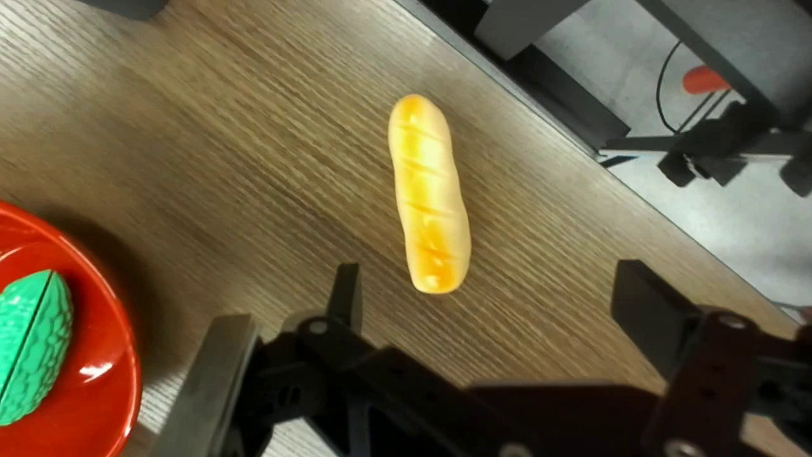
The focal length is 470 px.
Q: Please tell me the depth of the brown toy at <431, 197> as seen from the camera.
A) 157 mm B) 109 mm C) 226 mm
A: C)
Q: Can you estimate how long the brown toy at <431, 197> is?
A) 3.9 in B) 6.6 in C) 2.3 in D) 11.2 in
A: A)
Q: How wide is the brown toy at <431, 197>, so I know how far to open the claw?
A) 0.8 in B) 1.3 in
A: B)
